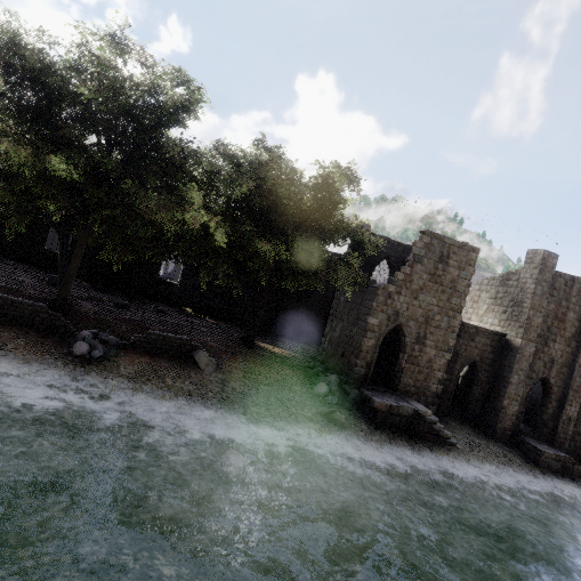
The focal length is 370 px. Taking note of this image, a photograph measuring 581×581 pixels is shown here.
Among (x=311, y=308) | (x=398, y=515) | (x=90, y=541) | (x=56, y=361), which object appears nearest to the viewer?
(x=90, y=541)

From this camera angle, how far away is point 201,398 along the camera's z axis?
14.7 metres

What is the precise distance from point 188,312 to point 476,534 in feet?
74.8

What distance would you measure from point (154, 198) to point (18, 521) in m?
10.3

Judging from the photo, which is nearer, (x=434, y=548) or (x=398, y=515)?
(x=434, y=548)

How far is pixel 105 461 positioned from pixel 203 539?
346 centimetres

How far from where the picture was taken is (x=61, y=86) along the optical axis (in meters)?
13.0

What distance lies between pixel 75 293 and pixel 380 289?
17169 mm

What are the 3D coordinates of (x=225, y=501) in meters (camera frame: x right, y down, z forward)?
(-1.78, 5.86, 10.24)

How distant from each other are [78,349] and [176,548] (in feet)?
28.7

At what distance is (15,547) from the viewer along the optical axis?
730 cm

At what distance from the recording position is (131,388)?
13656mm

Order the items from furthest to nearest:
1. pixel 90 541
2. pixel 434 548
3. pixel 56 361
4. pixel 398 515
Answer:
1. pixel 56 361
2. pixel 398 515
3. pixel 434 548
4. pixel 90 541

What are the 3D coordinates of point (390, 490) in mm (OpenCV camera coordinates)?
(3786, 7494, 13577)

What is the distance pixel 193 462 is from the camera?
443 inches

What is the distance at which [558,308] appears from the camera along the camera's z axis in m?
24.0

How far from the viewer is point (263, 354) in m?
21.3

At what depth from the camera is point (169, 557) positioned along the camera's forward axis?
8066 mm

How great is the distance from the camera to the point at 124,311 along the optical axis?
20.8 meters

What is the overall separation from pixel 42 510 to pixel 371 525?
350 inches

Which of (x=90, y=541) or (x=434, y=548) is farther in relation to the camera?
(x=434, y=548)

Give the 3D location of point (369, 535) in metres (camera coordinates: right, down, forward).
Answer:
(2.37, 7.32, 10.84)

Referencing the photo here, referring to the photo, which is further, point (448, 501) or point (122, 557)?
point (448, 501)
